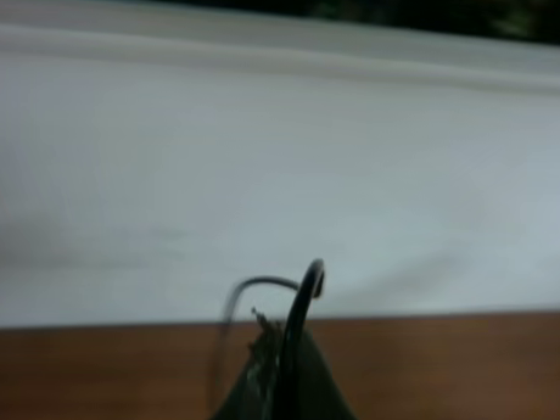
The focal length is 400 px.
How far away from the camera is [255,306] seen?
55.3 cm

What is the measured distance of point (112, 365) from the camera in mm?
500

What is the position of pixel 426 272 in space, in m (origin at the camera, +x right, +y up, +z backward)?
(0.205, -0.087, -0.545)

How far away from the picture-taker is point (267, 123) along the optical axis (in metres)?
0.367

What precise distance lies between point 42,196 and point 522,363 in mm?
656

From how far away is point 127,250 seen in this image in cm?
45.5

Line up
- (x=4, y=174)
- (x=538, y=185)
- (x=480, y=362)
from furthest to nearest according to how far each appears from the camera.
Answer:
(x=480, y=362), (x=538, y=185), (x=4, y=174)

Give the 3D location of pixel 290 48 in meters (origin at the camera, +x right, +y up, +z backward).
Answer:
(0.009, 0.134, -0.327)

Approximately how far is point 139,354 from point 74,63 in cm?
36.2

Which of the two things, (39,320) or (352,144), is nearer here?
(352,144)

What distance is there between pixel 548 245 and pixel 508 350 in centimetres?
16.9

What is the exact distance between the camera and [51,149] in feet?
1.188

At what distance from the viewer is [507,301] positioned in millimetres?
621

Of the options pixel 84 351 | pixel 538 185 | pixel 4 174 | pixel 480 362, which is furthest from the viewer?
pixel 480 362

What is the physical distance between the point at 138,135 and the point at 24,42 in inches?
4.17

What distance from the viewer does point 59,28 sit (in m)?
0.301

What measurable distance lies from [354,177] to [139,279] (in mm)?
288

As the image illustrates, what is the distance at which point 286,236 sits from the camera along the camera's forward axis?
1.536 ft

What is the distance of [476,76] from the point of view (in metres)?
0.358

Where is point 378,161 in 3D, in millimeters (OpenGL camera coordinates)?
(102, 51, -409)

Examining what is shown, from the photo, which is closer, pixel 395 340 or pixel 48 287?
pixel 48 287

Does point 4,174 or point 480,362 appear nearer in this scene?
point 4,174

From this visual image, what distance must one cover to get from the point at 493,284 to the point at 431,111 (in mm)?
344
